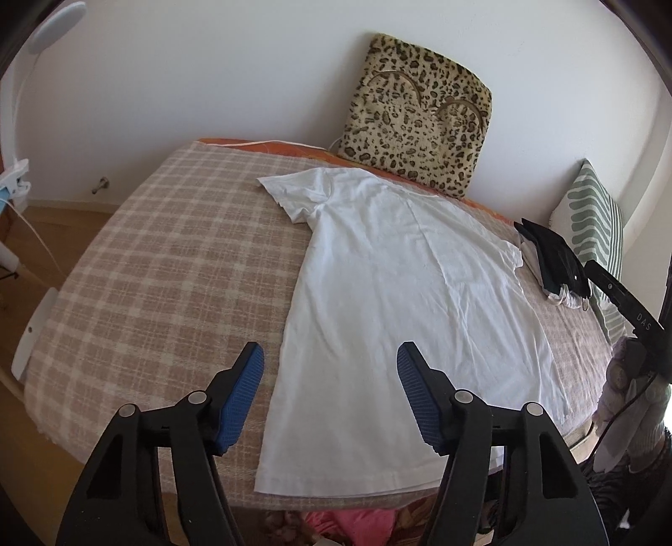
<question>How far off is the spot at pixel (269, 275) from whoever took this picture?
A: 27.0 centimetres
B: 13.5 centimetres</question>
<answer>A</answer>
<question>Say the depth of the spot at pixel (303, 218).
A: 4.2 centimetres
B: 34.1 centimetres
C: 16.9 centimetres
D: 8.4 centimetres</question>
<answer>B</answer>
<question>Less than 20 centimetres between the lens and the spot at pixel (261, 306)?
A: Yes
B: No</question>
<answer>B</answer>
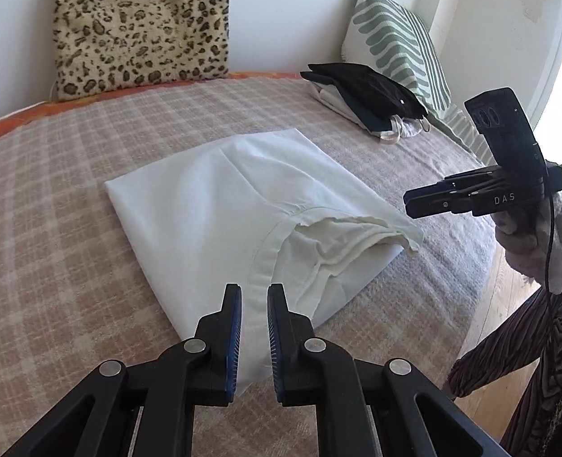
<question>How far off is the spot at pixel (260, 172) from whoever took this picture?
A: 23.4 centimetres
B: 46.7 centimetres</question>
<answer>A</answer>
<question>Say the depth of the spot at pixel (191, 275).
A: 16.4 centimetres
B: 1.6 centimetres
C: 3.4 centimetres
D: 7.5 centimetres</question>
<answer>A</answer>
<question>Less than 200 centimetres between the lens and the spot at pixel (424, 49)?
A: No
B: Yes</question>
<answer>B</answer>
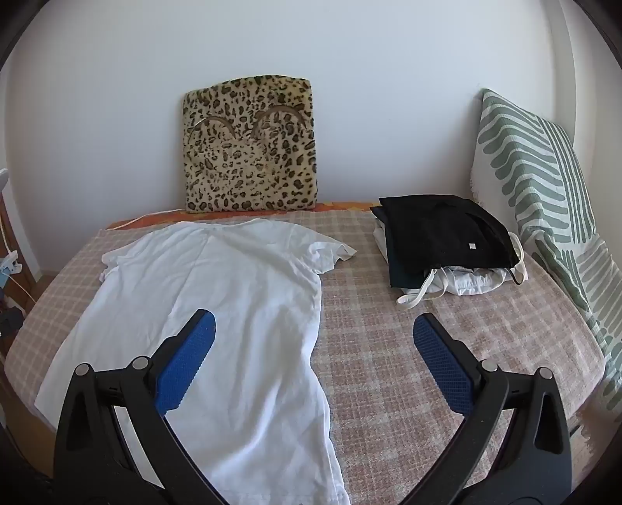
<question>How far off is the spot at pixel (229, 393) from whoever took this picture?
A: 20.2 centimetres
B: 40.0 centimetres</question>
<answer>A</answer>
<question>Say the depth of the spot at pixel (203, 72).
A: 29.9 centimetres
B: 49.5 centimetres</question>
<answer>B</answer>
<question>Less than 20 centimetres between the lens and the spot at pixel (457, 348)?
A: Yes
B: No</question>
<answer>A</answer>
